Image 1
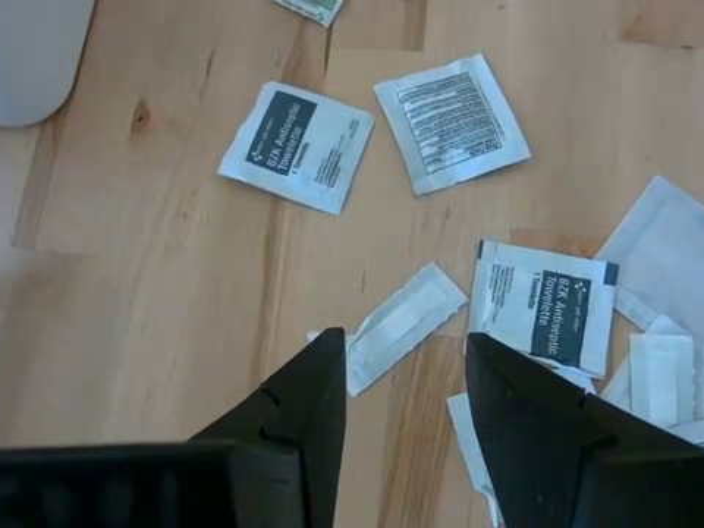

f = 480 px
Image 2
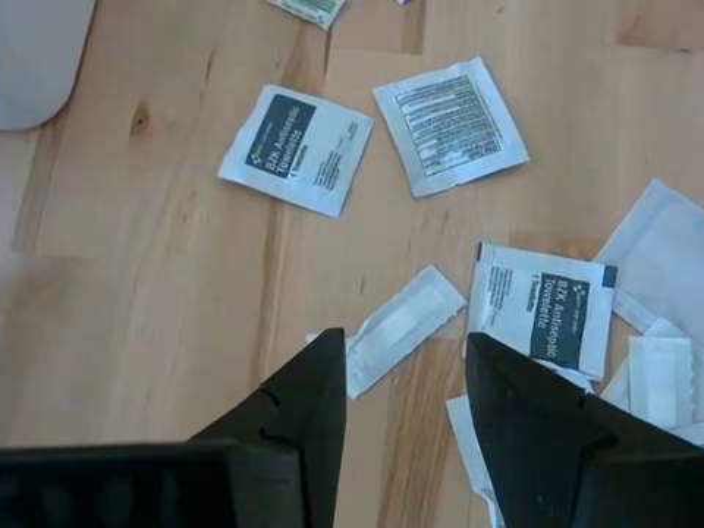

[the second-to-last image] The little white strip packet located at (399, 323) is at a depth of 193 millimetres.
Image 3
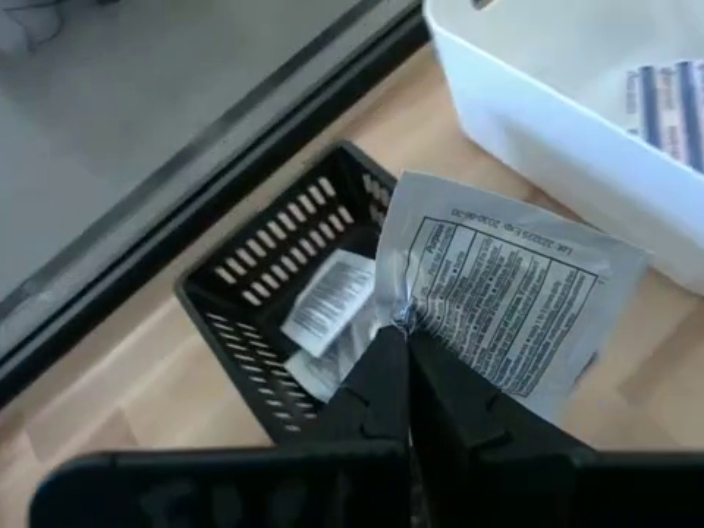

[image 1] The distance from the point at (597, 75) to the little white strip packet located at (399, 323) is 142 millimetres.
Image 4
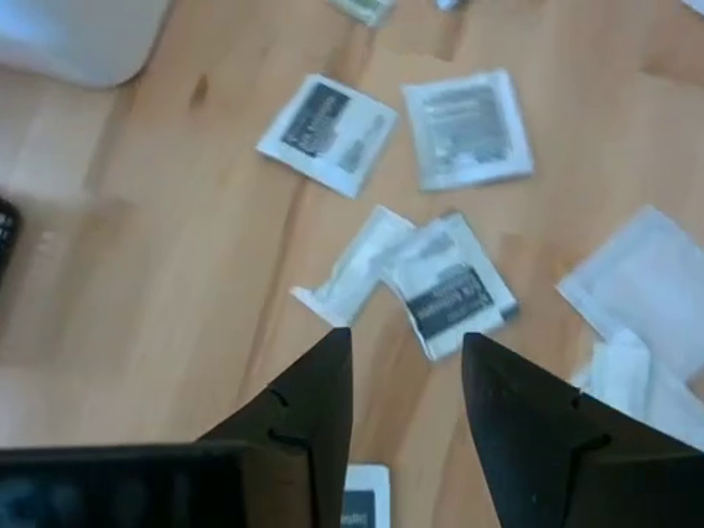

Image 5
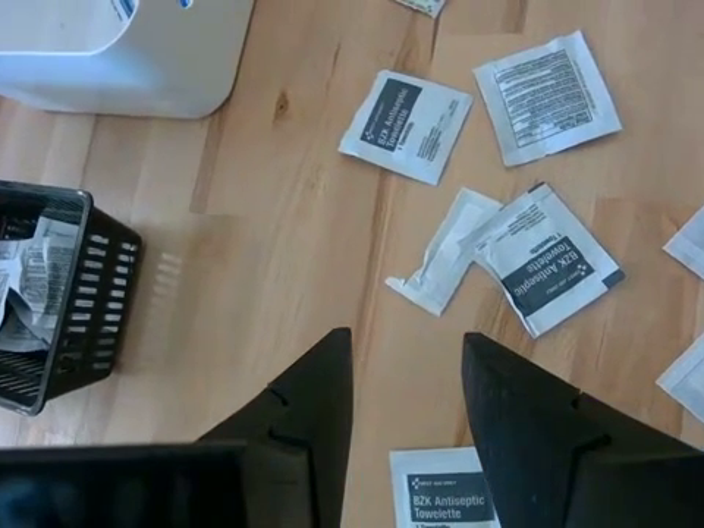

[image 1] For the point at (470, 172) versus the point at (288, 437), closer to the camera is the point at (288, 437).
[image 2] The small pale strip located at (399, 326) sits 193 millimetres from the camera.
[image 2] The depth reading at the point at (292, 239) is 205 millimetres.
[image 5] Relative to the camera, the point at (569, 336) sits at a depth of 201 millimetres.
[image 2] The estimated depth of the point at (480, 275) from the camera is 194 millimetres.
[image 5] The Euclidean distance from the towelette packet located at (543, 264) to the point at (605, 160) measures 54 millimetres.
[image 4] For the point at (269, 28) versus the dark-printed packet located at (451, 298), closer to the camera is the dark-printed packet located at (451, 298).
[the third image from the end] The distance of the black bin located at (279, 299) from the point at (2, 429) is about 189 millimetres.
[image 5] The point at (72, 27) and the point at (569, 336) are 381 millimetres apart.
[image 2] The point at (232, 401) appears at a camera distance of 194 millimetres.
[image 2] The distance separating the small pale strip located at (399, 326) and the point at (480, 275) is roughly 39 millimetres.
